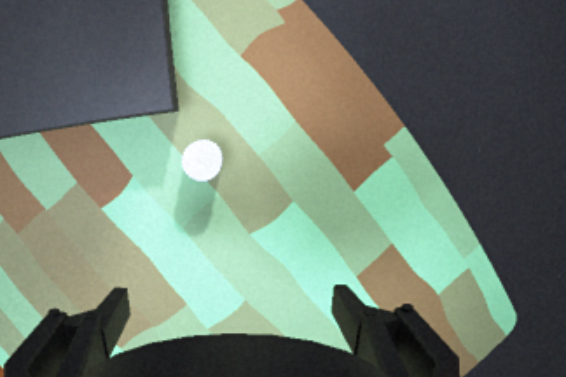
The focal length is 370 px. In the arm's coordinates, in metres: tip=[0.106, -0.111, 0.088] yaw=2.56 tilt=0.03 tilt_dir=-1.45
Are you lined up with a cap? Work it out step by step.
Cap: pixel (201, 159)
Spot straight below the gripper: (232, 241)
Offset right in the picture ≈ -0.016 m
Offset up in the picture ≈ 0.054 m
Picture right, in the arm's axes = (cos(yaw), sin(yaw)) = (cos(2.56), sin(2.56)) = (-0.836, 0.549)
Picture up, in the arm's axes = (-sin(yaw), cos(yaw)) = (-0.549, -0.836)
Move = offset right * picture right + offset up * picture up = -0.016 * (-0.836, 0.549) + 0.054 * (-0.549, -0.836) = (-0.016, -0.054) m
Target = tip + move = (0.106, -0.111) + (-0.016, -0.054) = (0.090, -0.165) m
Distance to move = sqrt((-0.016)^2 + (-0.054)^2) = 0.056 m
Lined up (within 0.02 m)? 0.056 >= 0.02, so no
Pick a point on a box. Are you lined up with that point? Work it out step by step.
Box: pixel (37, 14)
Spot straight below the gripper: (232, 241)
Offset right in the picture ≈ -0.120 m
Offset up in the picture ≈ 0.146 m
Picture right, in the arm's axes = (cos(yaw), sin(yaw)) = (cos(2.56), sin(2.56)) = (-0.836, 0.549)
Picture up, in the arm's axes = (-sin(yaw), cos(yaw)) = (-0.549, -0.836)
Move = offset right * picture right + offset up * picture up = -0.120 * (-0.836, 0.549) + 0.146 * (-0.549, -0.836) = (0.020, -0.188) m
Target = tip + move = (0.106, -0.111) + (0.020, -0.188) = (0.126, -0.299) m
Distance to move = sqrt(0.020^2 + (-0.188)^2) = 0.189 m
Lined up (within 0.02 m)? 0.189 >= 0.02, so no
